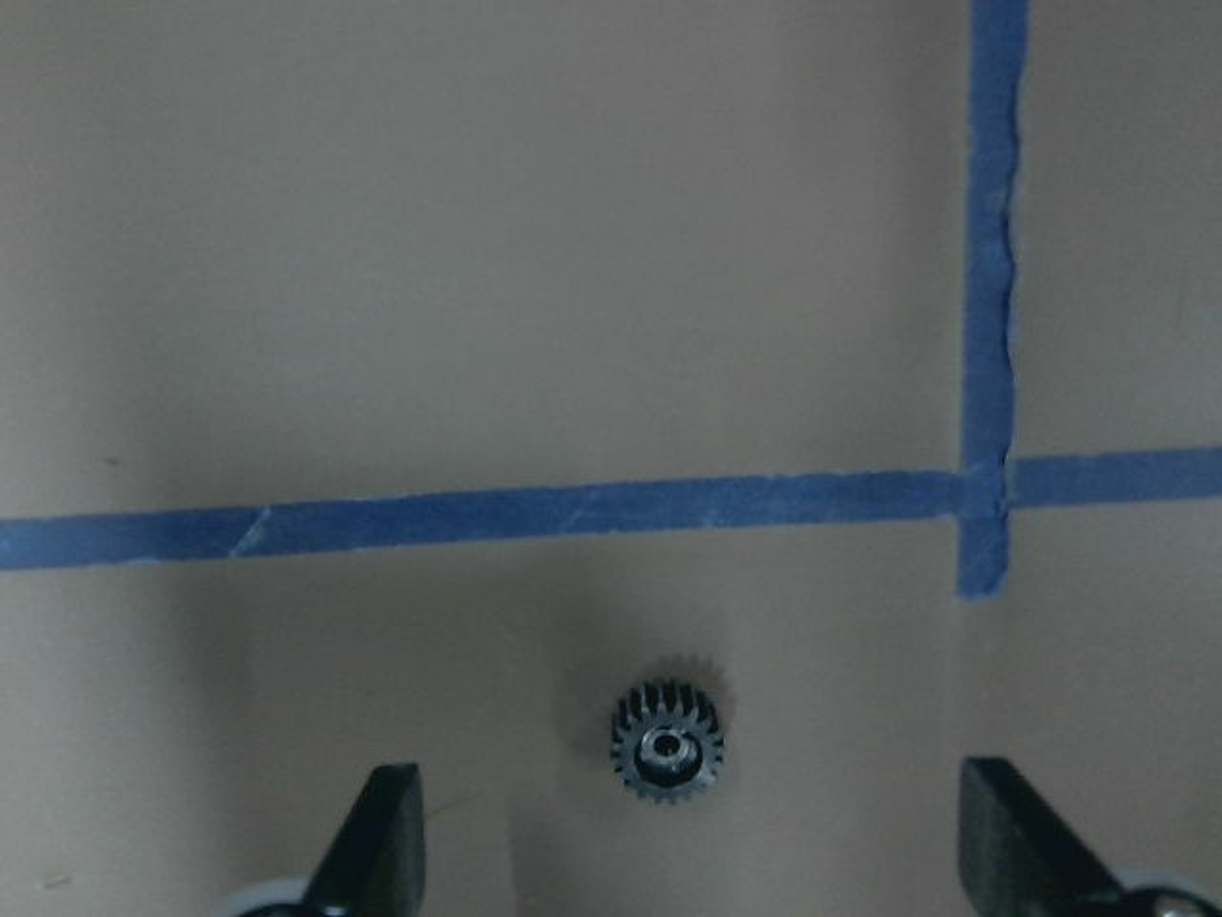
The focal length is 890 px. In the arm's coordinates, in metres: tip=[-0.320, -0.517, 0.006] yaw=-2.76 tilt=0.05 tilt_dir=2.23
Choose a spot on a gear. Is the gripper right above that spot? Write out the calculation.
Gear: pixel (669, 744)
Where the gripper would land: (679, 747)
Gap right in the image ≈ -0.002 m
Gap up in the image ≈ 0.000 m
Image right, in the arm's axes = (cos(yaw), sin(yaw)) = (cos(-2.76), sin(-2.76)) = (-0.928, -0.372)
Image up, in the arm's axes = (-sin(yaw), cos(yaw)) = (0.372, -0.928)
Move = gap right * image right + gap up * image up = -0.002 * (-0.928, -0.372) + 0.000 * (0.372, -0.928) = (0.002, 0.001) m
New position = tip + move = (-0.320, -0.517) + (0.002, 0.001) = (-0.318, -0.516) m
Distance to move = sqrt(0.002^2 + 0.001^2) = 0.002 m
Lined up (within 0.02 m)? 0.002 < 0.02, so yes
